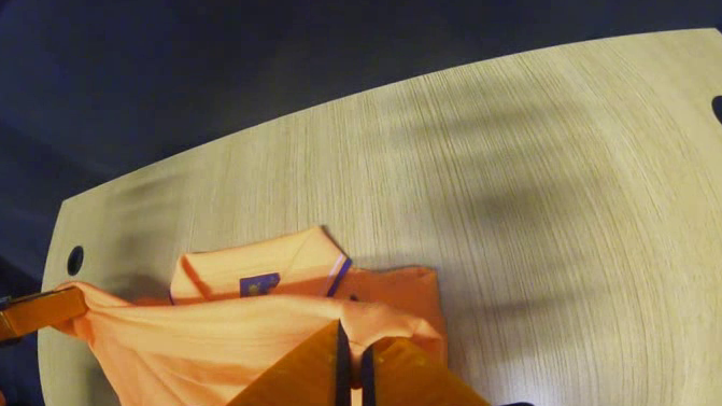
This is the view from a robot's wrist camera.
**Looking at this photo, what's the depth of point (110,262)? Tell me briefly.**
I'd estimate 0.334 metres.

**How far from the camera would you say point (91,238) is? Tell me briefly.**
Roughly 0.367 metres from the viewpoint.

**What's the camera's distance to point (461,137)? Tell me briefly.**
0.276 metres from the camera.

**In this image, is point (521,98) over 0.2 metres away from the camera? (yes/no)**
yes

**Please report the distance between the lens and point (194,274). Tell me briefly.**
Roughly 0.290 metres from the viewpoint.

**Is it the case that point (387,103) lies farther from the camera than point (60,194)? (yes/no)**
no

